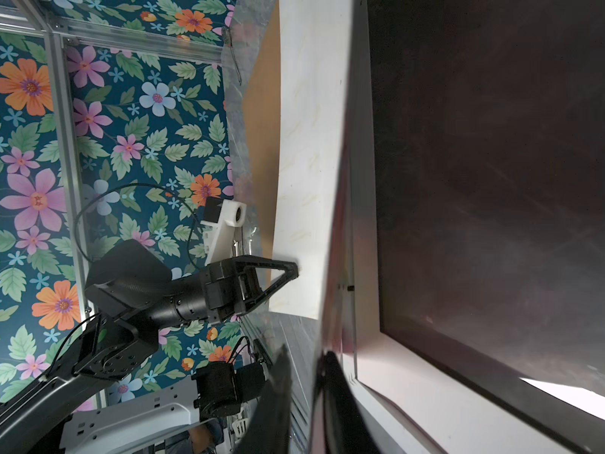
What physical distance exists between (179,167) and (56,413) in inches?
23.55

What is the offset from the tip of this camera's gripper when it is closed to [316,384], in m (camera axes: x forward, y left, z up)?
(0.079, -0.011, -0.052)

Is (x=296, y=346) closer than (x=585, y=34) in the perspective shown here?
No

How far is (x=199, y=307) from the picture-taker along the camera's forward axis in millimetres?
313

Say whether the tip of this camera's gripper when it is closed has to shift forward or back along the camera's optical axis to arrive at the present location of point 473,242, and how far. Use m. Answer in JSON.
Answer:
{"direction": "forward", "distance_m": 0.048}

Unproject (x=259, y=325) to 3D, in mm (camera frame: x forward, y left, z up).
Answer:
(627, 104, -225)

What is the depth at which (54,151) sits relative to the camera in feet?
2.10

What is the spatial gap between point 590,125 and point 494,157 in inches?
1.37

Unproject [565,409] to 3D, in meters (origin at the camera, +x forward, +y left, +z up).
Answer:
(0.116, -0.118, -0.077)

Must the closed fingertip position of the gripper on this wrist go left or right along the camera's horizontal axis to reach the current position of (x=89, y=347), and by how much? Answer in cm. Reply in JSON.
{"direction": "left", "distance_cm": 26.4}

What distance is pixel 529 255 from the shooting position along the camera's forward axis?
0.399ft

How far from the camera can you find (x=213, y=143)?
0.80 m

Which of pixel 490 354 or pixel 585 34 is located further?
pixel 490 354

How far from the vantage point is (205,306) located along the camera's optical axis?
312mm

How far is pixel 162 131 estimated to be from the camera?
740 millimetres

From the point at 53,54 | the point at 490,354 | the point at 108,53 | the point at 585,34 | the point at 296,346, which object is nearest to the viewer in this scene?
the point at 585,34

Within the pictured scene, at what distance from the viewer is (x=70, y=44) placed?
63.6 centimetres

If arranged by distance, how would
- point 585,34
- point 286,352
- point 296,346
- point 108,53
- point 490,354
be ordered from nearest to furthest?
1. point 585,34
2. point 490,354
3. point 296,346
4. point 286,352
5. point 108,53

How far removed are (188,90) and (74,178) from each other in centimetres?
37.8

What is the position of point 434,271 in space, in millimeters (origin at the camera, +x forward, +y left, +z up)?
(169, -87, -27)

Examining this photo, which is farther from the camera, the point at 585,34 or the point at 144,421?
the point at 144,421

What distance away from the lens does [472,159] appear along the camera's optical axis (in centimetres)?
13.9

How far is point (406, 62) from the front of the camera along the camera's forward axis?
0.552 ft

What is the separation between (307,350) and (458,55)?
35.7 cm

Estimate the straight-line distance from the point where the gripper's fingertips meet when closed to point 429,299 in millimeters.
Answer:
117

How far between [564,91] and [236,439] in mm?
667

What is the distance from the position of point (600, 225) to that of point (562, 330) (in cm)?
4.6
